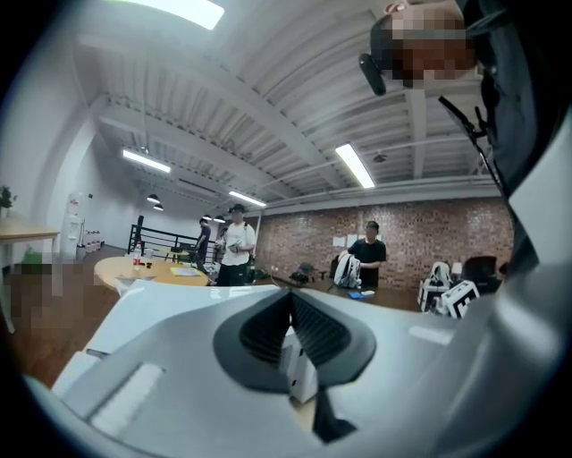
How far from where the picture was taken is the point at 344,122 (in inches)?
62.61

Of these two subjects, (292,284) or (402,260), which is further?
(292,284)

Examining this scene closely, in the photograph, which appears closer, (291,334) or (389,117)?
(291,334)

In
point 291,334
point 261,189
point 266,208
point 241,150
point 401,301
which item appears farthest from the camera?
point 266,208

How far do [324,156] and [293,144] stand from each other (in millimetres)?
846

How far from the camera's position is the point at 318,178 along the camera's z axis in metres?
3.296

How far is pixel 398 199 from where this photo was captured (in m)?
2.441

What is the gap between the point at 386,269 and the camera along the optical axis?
7.651ft

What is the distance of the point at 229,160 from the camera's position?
2624 mm

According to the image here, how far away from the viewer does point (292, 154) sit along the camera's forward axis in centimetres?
253.0

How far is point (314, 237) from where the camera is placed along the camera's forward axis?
12.128 feet

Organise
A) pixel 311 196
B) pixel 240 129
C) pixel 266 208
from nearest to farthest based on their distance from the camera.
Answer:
1. pixel 240 129
2. pixel 311 196
3. pixel 266 208

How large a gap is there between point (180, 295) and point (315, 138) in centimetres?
249.2

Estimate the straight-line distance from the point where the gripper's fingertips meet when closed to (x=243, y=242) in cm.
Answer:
159.0

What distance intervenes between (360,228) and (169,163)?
5.439 metres

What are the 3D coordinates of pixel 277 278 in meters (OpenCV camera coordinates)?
(-0.340, 1.801, 4.191)

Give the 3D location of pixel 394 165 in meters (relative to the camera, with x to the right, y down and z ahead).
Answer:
(2.141, -1.155, 2.175)

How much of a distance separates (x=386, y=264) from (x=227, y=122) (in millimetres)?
3970

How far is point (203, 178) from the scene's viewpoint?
3828 millimetres

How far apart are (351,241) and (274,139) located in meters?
2.704

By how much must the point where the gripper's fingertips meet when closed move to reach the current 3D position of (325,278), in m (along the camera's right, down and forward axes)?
(0.944, 1.342, 3.082)

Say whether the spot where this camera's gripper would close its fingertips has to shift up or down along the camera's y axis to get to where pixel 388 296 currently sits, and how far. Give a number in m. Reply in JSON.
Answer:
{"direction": "down", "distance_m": 0.702}

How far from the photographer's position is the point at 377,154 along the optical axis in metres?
2.009

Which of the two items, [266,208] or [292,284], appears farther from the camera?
[266,208]

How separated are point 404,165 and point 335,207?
189.5 centimetres

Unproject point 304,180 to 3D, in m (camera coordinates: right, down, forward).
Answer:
(0.436, -1.154, 3.494)

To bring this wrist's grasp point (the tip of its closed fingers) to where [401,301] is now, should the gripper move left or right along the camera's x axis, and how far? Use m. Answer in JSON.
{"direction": "right", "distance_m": 1.042}
